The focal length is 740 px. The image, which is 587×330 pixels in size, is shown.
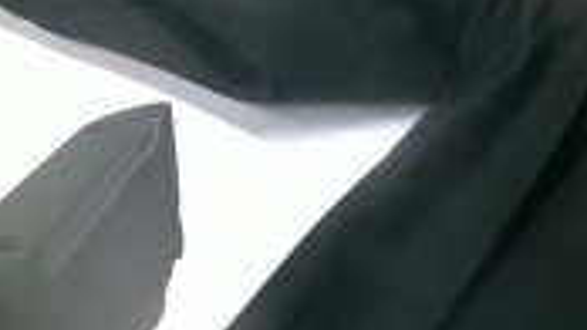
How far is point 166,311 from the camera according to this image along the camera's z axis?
0.15 meters

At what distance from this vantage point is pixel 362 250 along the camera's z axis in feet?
0.49

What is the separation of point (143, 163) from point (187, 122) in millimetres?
95

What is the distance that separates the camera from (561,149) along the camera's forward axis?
0.514ft

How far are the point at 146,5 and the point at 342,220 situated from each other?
0.09 meters

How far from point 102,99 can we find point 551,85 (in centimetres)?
10.8

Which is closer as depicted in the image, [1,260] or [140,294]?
[1,260]

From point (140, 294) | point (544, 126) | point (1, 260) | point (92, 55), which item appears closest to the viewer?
point (1, 260)

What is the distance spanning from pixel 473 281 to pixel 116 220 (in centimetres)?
8.8

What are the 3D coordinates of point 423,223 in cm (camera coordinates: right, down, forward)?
(2.7, 1.2, 15.3)

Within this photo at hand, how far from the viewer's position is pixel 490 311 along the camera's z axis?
0.14 meters

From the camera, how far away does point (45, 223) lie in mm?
70

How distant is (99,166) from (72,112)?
11.1 centimetres

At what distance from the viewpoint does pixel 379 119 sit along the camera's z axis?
17.3cm

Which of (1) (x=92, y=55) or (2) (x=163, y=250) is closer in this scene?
(2) (x=163, y=250)

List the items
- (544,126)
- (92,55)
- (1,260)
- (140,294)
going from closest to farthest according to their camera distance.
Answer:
(1,260), (140,294), (544,126), (92,55)

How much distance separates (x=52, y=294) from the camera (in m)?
0.07

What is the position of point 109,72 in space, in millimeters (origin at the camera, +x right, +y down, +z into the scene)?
(-46, -24, 192)

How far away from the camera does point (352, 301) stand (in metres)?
0.15

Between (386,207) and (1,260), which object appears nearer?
(1,260)

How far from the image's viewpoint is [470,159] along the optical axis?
0.15 m

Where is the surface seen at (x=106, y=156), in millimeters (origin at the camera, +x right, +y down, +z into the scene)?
(-20, -1, 84)

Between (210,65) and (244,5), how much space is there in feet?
0.06
